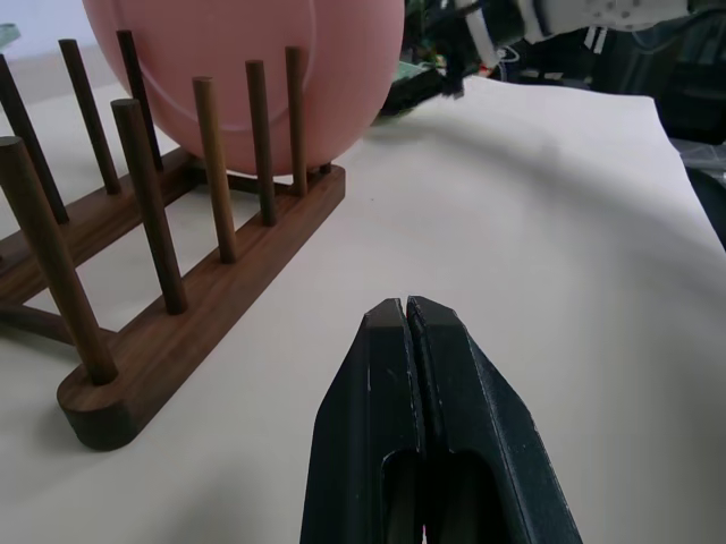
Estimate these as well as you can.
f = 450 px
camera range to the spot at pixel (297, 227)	9.7 inches
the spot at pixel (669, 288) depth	9.2 inches
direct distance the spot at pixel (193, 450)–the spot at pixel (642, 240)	10.8 inches
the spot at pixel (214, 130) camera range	6.9 inches
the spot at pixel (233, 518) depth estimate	5.1 inches
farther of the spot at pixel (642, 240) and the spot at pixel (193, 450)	The spot at pixel (642, 240)
